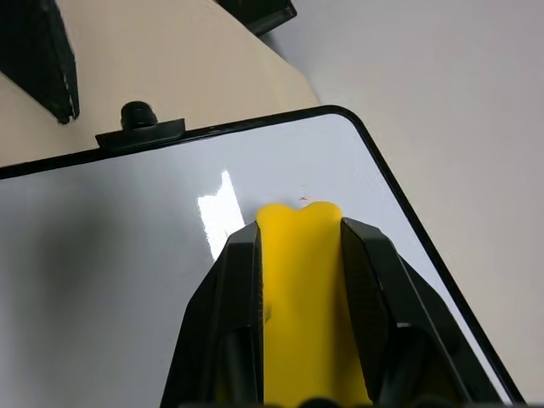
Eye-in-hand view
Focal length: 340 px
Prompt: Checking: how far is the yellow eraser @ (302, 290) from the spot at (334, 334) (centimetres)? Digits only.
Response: 1.4

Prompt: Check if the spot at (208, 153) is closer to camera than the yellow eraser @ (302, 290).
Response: No

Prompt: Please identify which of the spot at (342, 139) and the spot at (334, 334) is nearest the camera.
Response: spot at (334, 334)

